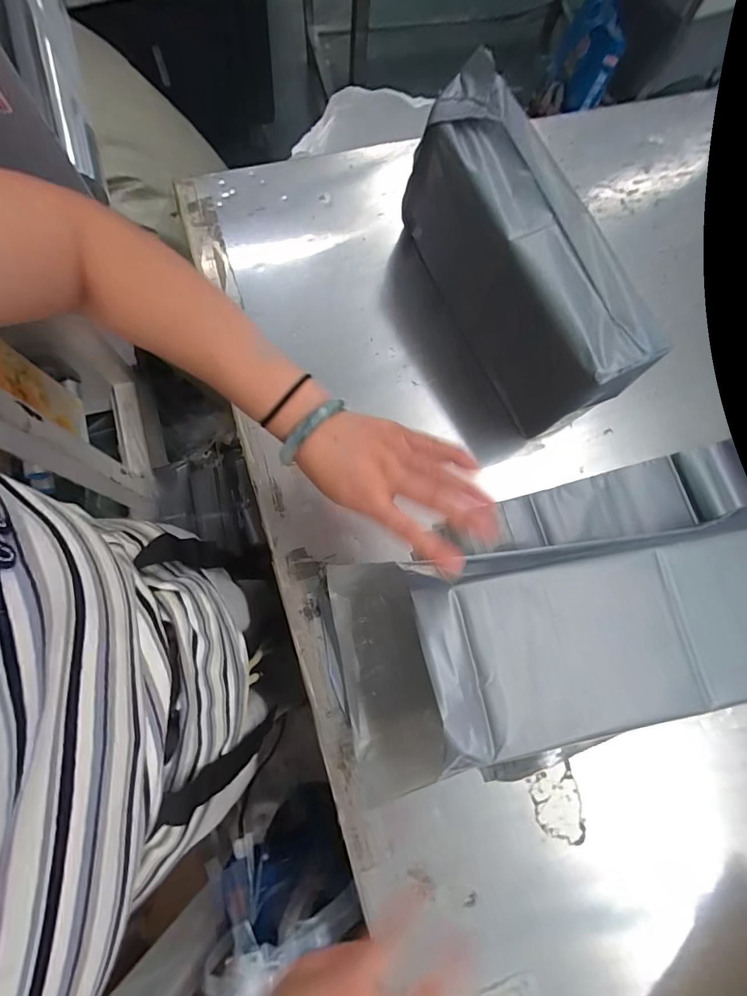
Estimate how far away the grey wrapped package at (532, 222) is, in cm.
42.6
